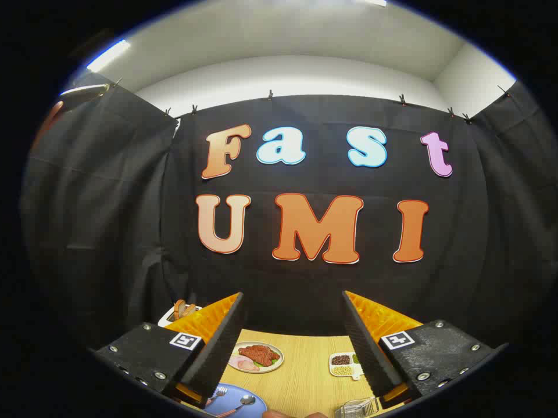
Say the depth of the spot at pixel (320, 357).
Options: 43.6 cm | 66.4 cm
43.6 cm
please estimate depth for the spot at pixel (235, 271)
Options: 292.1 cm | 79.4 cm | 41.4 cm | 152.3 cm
79.4 cm
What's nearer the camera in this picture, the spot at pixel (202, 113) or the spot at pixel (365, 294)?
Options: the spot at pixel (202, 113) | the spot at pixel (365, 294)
the spot at pixel (365, 294)
